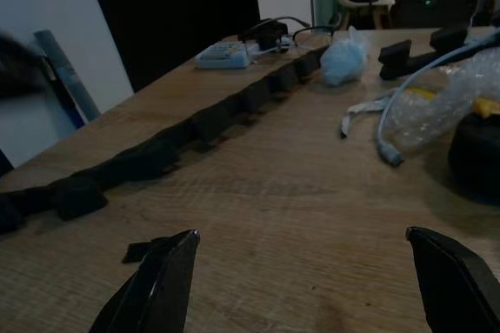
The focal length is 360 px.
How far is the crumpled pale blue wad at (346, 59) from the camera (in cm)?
41.0
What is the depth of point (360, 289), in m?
0.17
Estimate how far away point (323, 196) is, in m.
0.24
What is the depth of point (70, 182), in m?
0.27
